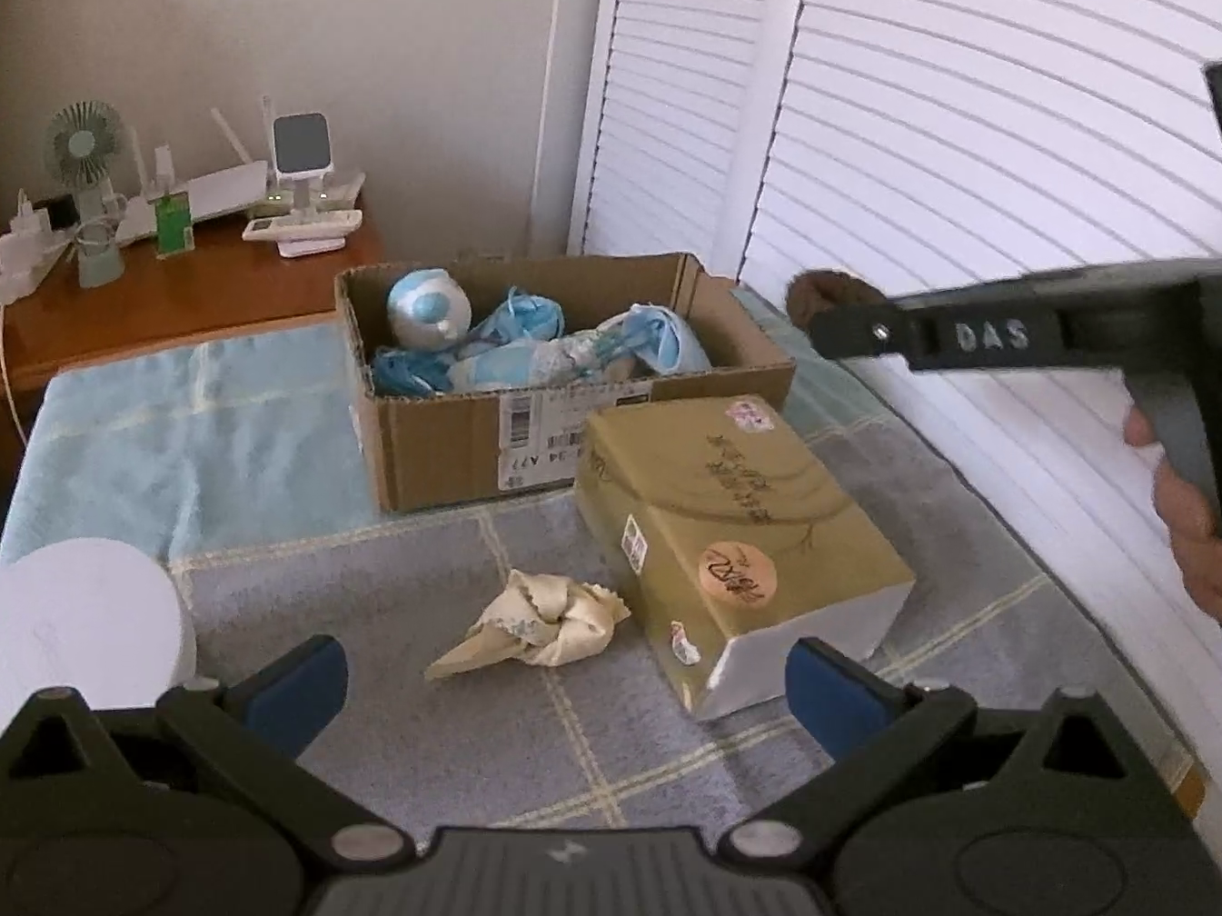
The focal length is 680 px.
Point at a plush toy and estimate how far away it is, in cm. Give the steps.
Position in the image: (430, 313)
Endpoints: (390, 323), (466, 297)
Apparent span = sqrt((466 - 390)^2 + (323 - 297)^2) = 80 px
Physical span: about 4.4 cm
Distance = focal length * physical span / apparent span = 680 * 4.4 / 80 = 37.4 cm
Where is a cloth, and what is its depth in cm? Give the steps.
Position in the image: (546, 620)
Endpoints: (520, 573), (529, 664)
Apparent span = sqrt((529 - 520)^2 + (664 - 573)^2) = 91 px
Physical span: about 3.7 cm
Distance = focal length * physical span / apparent span = 680 * 3.7 / 91 = 27.6 cm
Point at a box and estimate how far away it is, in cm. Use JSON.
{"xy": [738, 551], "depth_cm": 24.5}
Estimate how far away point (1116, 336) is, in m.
0.112
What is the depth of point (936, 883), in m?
0.048
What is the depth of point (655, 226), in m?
0.816
